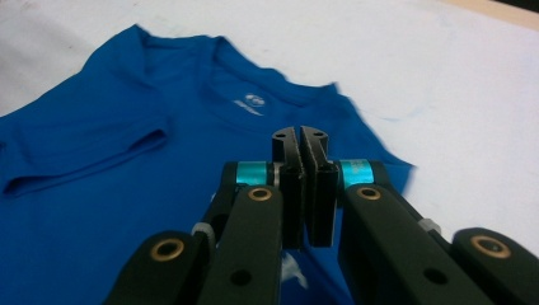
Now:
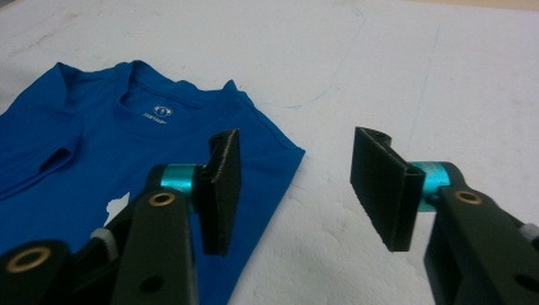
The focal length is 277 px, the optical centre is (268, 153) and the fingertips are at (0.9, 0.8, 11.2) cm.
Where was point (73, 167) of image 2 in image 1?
[164, 148]
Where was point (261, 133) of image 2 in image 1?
[368, 145]
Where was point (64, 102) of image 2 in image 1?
[143, 71]
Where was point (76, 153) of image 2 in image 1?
[169, 134]
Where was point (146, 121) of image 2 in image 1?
[240, 109]
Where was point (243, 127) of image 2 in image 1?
[350, 136]
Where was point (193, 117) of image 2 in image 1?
[292, 114]
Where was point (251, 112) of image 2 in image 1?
[358, 121]
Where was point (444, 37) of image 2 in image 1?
[535, 68]
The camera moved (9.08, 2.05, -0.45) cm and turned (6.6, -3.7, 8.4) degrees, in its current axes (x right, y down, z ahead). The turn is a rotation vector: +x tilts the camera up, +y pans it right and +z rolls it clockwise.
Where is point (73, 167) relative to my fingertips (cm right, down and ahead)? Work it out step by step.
Same point in image 1: (164, 148)
Lens distortion: small
Corrected for the turn = (164, 148) rotated by (-6.6, 3.7, -8.4) degrees = (186, 193)
Parallax in x = 186 - 73 = 113 px
Pixels from centre = 186 - 268 = -82 px
Depth = (focal length · move right - pixels from centre · move ahead) / parallax = (277 · 9.08 - (-82) · (-0.45)) / 113 = (2515.16 - 36.9) / 113 = 2478.26 / 113 = 21.9 cm
Right of the camera ≈ -15.6 cm
Down from the camera ≈ 1.1 cm
From the fingertips = (right, down, depth) - fingertips = (-15.6, 1.1, 21.9) - (0.9, 0.8, 11.2) = (-16.5, 0.3, 10.7) cm
Would closing now pinch that exact spot? no
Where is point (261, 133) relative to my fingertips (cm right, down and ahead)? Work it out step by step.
Same point in image 1: (368, 145)
Lens distortion: small
Corrected for the turn = (368, 145) rotated by (-6.6, 3.7, -8.4) degrees = (389, 161)
Parallax in x = 389 - 261 = 128 px
Pixels from centre = 389 - 268 = 121 px
Depth = (focal length · move right - pixels from centre · move ahead) / parallax = (277 · 9.08 - 121 · (-0.45)) / 128 = (2515.16 - (-54.45)) / 128 = 2569.61 / 128 = 20.1 cm
Right of the camera = (x - centre x) · depth / focal length = (261 - 268) · 20.1 / 277 = -0.5 cm
Down from the camera = (y - centre y) · depth / focal length = (133 - 153) · 20.1 / 277 = -1.5 cm
From the fingertips = (right, down, depth) - fingertips = (-0.5, -1.5, 20.1) - (0.9, 0.8, 11.2) = (-1.4, -2.3, 8.9) cm
Would closing now pinch that exact spot? no
